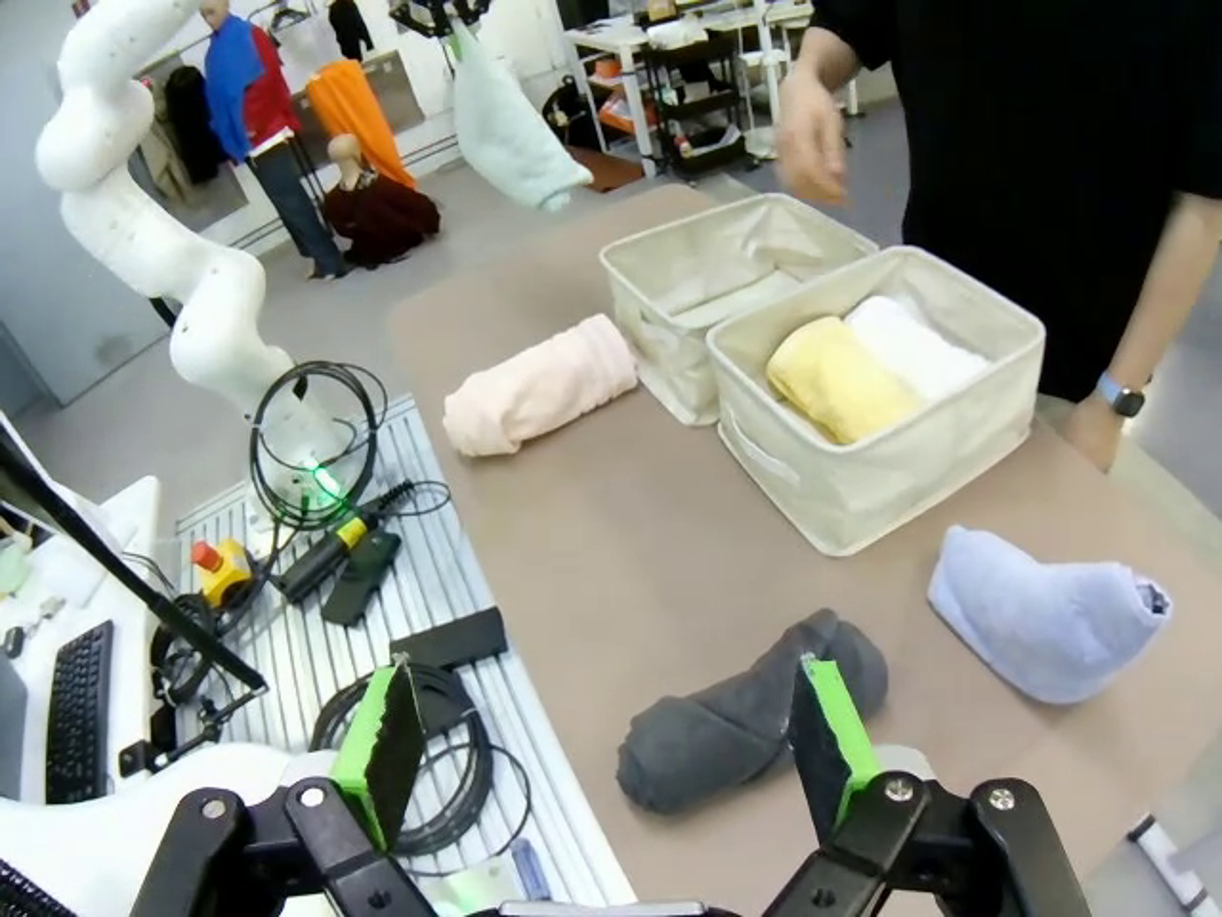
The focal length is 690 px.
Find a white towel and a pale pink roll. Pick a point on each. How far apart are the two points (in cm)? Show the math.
White towel: pixel (936, 367), depth ≈ 64.7 cm
Pale pink roll: pixel (569, 373), depth ≈ 77.9 cm
Offset across the image ≈ 37.8 cm
Depth offset = 77.9 - 64.7 = 13.2 cm
Distance = √(offset across the image² + depth offset²) = √(37.8² + 13.2²) = 40.0 cm
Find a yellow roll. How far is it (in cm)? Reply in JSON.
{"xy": [821, 371], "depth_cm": 67.1}
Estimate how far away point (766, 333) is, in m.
0.69
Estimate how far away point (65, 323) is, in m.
3.26
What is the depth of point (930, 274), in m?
0.68
